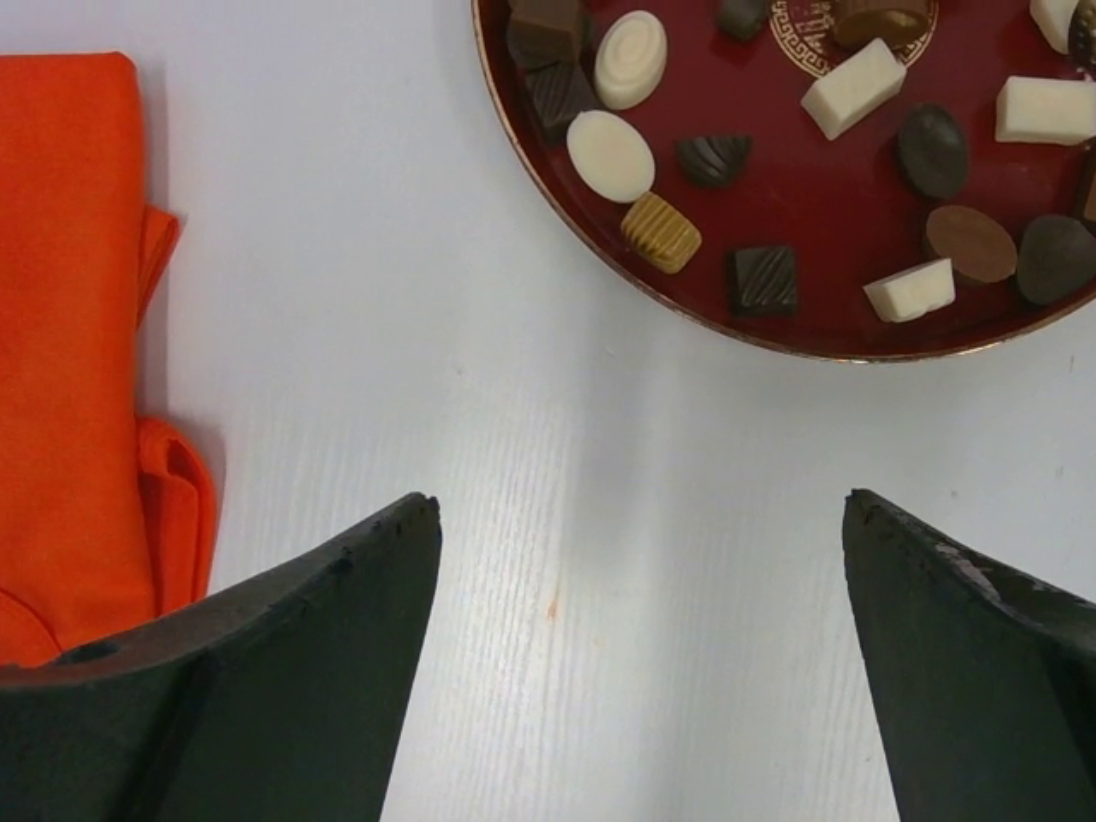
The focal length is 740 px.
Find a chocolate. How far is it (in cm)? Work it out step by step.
Location: (709, 154)
Edges: (679, 161), (745, 161)
Apparent span = 745 − 679 = 66 px
Real span ≈ 2.5 cm
Distance = focal length × real span / apparent span = 740 × 2.5 / 66 = 28.0 cm
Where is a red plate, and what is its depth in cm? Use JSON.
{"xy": [821, 197], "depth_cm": 29.6}
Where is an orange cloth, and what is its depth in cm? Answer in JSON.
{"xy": [59, 487], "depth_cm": 27.7}
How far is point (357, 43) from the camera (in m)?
0.304
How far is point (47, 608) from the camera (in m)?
0.280
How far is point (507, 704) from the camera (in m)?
0.291
